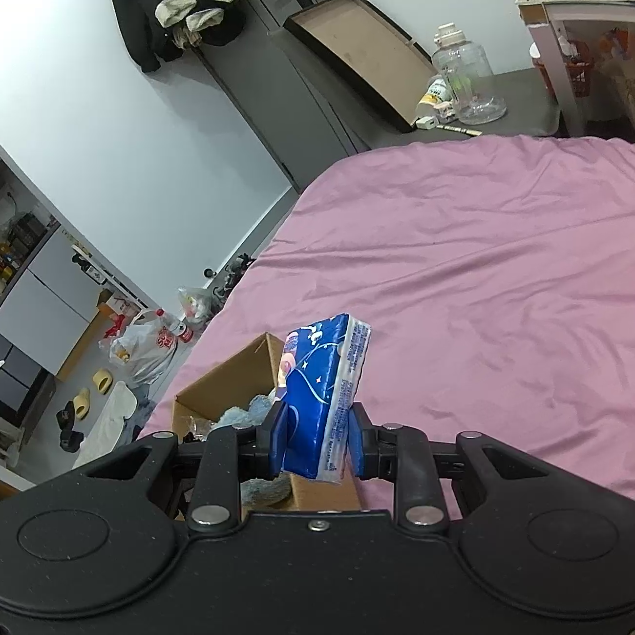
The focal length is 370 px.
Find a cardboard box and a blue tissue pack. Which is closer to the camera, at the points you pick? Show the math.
Cardboard box: pixel (249, 373), depth: about 39.2 cm
Blue tissue pack: pixel (320, 369), depth: about 13.2 cm
Depths: 13.2 < 39.2
Answer: blue tissue pack
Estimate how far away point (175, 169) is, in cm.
136.2
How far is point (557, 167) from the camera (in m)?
0.386
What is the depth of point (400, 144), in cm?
75.0
